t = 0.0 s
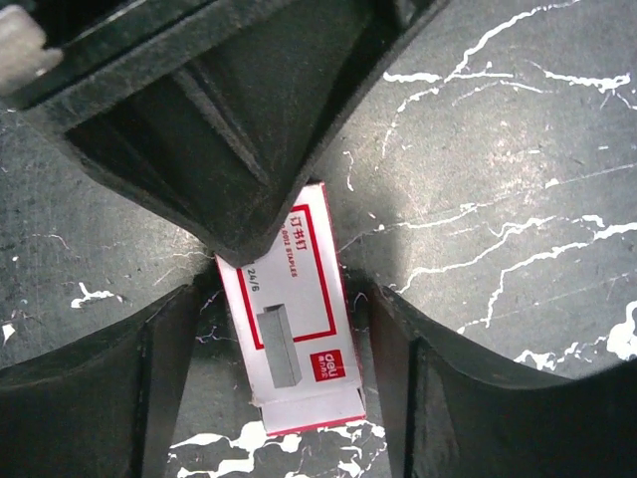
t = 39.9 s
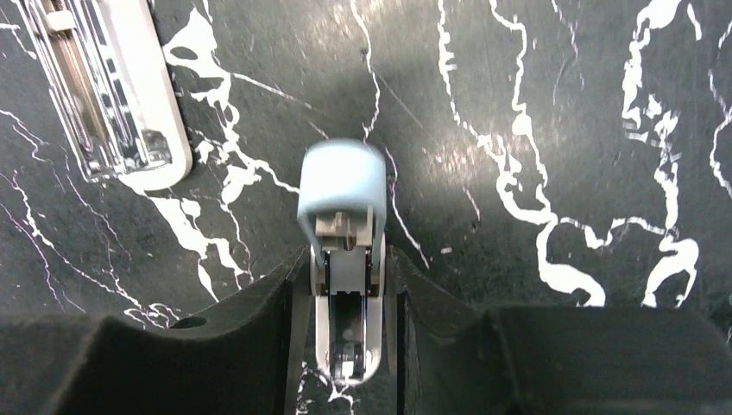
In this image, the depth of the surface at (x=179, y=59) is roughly 13.5 centimetres.
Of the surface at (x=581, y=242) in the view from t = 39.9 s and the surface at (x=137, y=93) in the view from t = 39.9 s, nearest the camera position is the surface at (x=137, y=93) in the view from t = 39.9 s.
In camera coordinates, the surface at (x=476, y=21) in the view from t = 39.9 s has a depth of 12.8 centimetres.
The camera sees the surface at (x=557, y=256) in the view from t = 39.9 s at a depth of 15.8 centimetres.
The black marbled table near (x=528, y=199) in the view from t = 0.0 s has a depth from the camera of 14.9 centimetres.
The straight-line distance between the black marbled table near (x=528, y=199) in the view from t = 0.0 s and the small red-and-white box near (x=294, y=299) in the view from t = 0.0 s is 8.6 centimetres.
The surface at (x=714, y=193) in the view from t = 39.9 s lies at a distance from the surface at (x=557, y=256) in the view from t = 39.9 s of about 6.4 centimetres.
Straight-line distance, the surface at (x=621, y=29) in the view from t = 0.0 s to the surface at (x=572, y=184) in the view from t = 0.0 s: 5.0 centimetres.
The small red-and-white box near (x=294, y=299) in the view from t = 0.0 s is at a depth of 13.9 centimetres.
